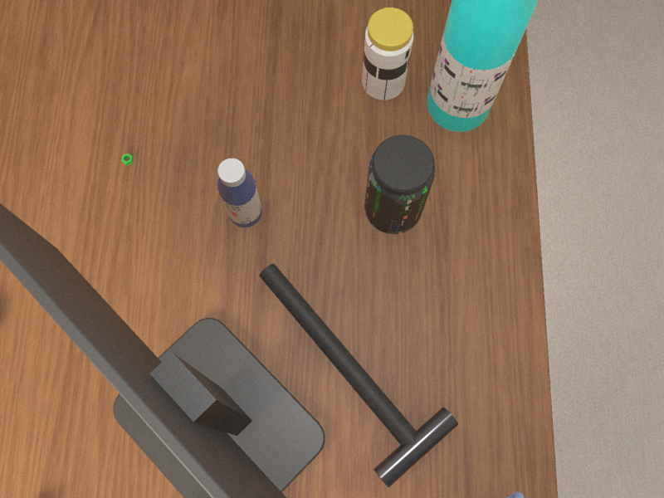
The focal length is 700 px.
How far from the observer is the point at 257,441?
0.822 m

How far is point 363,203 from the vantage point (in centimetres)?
92.3

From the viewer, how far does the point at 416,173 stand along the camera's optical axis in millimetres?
777

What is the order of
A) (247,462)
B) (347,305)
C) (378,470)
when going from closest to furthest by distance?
1. (247,462)
2. (378,470)
3. (347,305)

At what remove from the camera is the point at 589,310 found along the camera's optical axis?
1661 millimetres

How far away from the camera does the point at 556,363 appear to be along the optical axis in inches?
63.91

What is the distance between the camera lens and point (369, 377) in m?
0.835

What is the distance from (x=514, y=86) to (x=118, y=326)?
0.625m

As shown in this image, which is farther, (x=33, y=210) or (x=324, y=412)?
(x=33, y=210)

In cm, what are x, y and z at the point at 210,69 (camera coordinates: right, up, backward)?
(-17.2, 25.4, -98.4)

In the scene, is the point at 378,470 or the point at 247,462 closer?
the point at 247,462

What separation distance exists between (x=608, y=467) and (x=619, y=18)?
3.883ft

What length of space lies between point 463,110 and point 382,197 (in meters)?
0.190

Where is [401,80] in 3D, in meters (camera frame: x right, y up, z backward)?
(0.093, 0.225, -0.931)

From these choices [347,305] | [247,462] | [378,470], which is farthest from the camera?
[347,305]

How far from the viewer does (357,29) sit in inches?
39.49

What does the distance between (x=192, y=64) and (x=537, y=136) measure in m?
1.091

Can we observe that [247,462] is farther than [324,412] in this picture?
No

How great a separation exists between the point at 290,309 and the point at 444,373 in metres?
0.206

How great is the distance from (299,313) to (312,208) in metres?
0.149

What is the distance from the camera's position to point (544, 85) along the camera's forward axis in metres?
1.843

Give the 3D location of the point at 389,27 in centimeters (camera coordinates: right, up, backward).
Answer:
(7.0, 27.0, -84.9)

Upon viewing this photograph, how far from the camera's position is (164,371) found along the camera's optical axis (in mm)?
579
